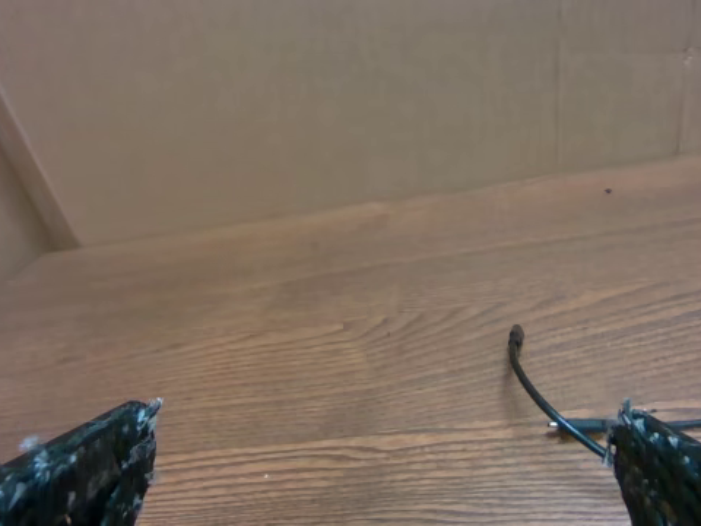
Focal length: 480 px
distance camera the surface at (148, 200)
roughly 66.3 cm
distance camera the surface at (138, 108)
roughly 60.0 cm
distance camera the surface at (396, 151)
roughly 59.1 cm
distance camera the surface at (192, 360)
roughly 41.5 cm
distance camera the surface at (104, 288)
roughly 57.3 cm
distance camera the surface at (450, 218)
roughly 53.2 cm
